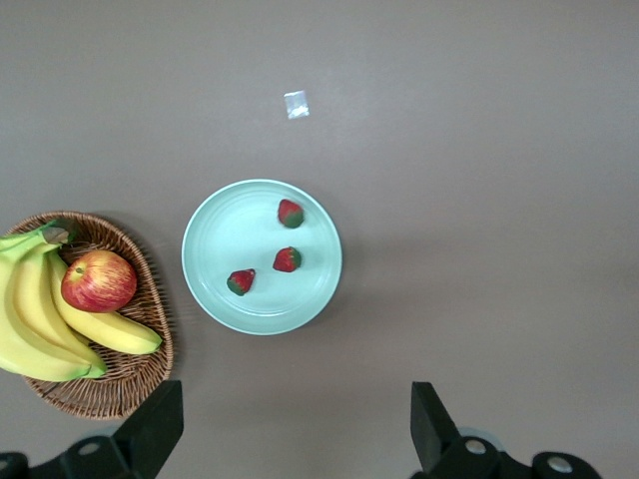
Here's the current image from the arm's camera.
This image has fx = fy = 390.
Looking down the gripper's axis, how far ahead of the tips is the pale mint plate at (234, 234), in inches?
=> Close to 13.0 in.
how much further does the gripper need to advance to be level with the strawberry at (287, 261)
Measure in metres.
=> Around 0.300 m forward.
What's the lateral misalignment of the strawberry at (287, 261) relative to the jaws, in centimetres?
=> 3.3 cm left or so.
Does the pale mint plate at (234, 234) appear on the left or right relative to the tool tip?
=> Should be left.
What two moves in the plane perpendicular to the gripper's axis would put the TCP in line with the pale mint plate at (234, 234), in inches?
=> It's 4.0 in left and 1.8 in up.
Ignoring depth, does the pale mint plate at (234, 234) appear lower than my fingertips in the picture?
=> No.
